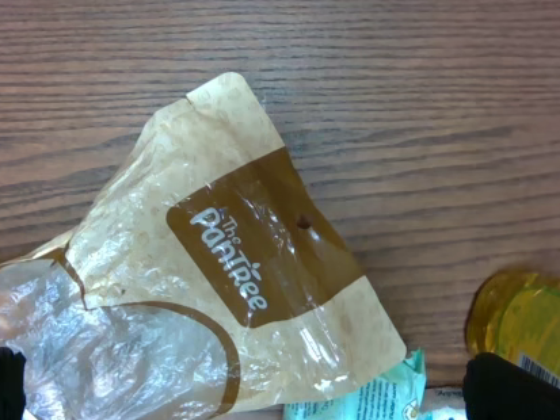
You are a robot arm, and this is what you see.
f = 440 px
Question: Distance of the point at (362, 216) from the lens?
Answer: 23.4 centimeters.

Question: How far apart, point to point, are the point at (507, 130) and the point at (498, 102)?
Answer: 1.6 centimeters.

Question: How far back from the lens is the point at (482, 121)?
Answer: 23.3 centimeters.

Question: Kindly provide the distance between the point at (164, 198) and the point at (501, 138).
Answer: 17.4 centimeters.

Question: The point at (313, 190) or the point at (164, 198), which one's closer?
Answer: The point at (164, 198).

